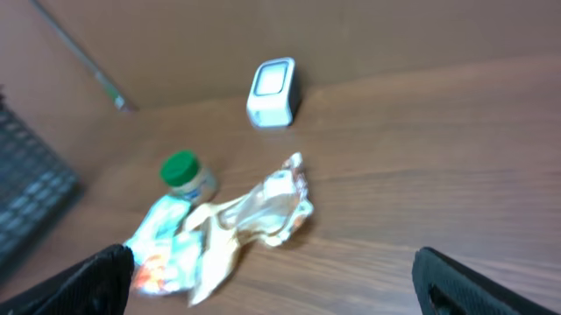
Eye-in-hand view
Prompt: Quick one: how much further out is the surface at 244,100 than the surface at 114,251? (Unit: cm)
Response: 66 cm

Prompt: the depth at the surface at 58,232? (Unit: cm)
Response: 62 cm

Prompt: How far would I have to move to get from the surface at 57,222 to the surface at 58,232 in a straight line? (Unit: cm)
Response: 3 cm

